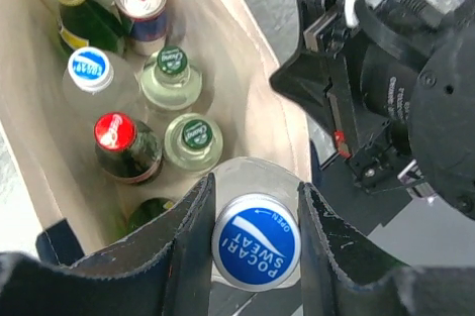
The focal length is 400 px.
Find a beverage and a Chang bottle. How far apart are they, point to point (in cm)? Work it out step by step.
Beverage: at (87, 23), depth ≈ 38.1 cm
Chang bottle: at (170, 81), depth ≈ 38.0 cm
Gap in the image plane ≈ 9.9 cm
Depth gap = 38.1 − 38.0 = 0.1 cm
Distance = √(gap in the image plane² + depth gap²) = √(9.9² + 0.1²) = 9.9 cm
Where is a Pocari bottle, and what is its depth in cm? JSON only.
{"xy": [255, 239], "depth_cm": 12.3}
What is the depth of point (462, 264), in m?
0.603
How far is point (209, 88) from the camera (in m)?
0.456
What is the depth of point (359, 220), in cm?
56.8
